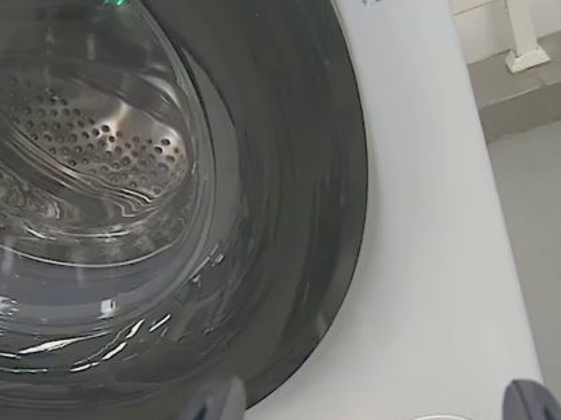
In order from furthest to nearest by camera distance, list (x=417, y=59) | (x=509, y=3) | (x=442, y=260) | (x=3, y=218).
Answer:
(x=509, y=3), (x=3, y=218), (x=442, y=260), (x=417, y=59)

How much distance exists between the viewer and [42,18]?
43.0 cm

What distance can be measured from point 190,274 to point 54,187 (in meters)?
0.12

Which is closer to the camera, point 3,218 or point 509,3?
point 3,218

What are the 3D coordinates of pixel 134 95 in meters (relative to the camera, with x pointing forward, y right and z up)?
(0.452, -0.094, 0.072)

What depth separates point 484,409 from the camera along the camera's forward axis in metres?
0.52

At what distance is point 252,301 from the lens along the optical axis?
430 mm

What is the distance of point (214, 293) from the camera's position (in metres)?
0.44

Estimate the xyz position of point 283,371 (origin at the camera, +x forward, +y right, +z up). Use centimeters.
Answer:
(44.7, 0.1, -11.1)

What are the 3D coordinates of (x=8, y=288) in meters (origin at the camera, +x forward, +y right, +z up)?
(0.528, -0.208, -0.062)

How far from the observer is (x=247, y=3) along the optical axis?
0.34 meters

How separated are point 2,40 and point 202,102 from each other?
14.2 cm

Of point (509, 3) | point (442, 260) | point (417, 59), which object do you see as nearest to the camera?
point (417, 59)

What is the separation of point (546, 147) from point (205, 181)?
0.83 m

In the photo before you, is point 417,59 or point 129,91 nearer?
point 417,59

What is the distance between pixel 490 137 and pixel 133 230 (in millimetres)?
855

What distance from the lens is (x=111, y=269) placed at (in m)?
0.52

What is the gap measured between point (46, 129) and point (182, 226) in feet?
0.37

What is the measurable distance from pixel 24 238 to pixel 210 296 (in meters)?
0.17

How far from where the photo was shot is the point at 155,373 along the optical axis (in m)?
0.47

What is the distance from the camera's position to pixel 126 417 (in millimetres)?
495

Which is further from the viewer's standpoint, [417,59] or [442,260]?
[442,260]

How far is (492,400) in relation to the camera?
0.51 metres
